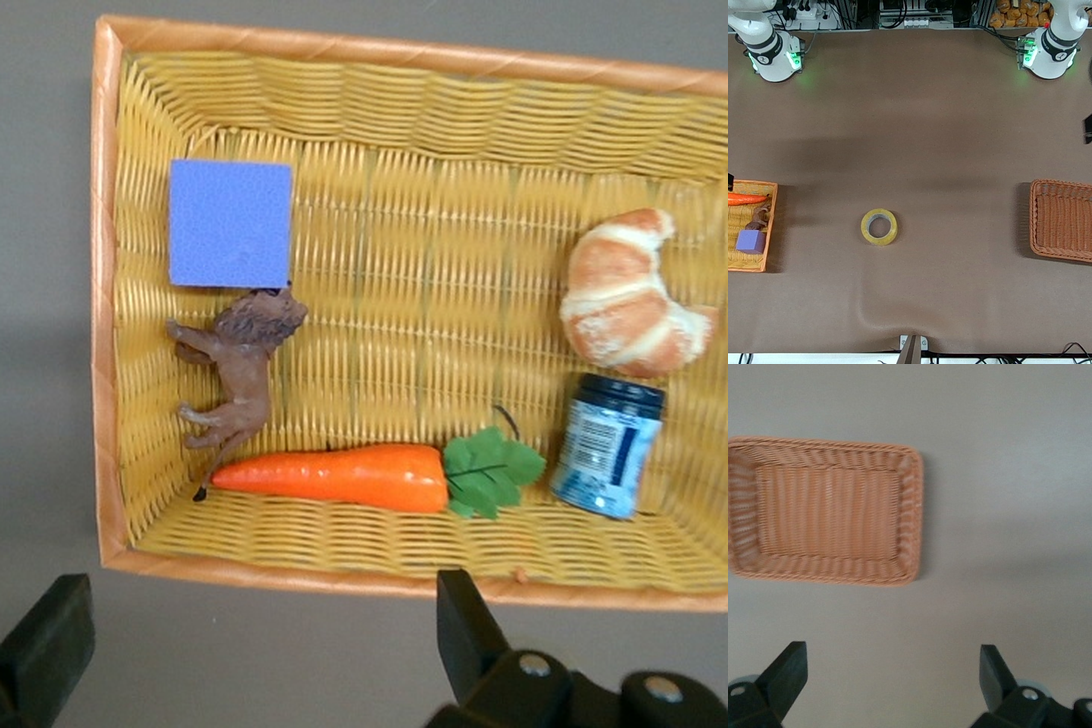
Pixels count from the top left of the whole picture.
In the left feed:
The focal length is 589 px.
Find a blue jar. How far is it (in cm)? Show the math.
Location: (608, 446)
Edge pixels: (589, 510), (624, 382)
Span in pixels = √((624 - 589)² + (510 - 382)²) = 133 px
Actual span ≈ 7.7 cm
Distance from the camera = focal length · actual span / span in pixels = 589 · 7.7 / 133 = 34.1 cm
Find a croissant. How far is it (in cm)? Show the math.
Location: (629, 296)
Edge pixels: (595, 226), (665, 375)
Span in pixels = √((665 - 595)² + (375 - 226)²) = 165 px
Actual span ≈ 9.4 cm
Distance from the camera = focal length · actual span / span in pixels = 589 · 9.4 / 165 = 33.6 cm
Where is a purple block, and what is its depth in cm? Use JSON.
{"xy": [228, 221], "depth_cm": 29.2}
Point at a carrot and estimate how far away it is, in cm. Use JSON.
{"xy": [340, 473], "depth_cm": 35.2}
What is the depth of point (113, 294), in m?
0.299
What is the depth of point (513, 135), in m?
0.330
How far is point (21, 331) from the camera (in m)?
0.364
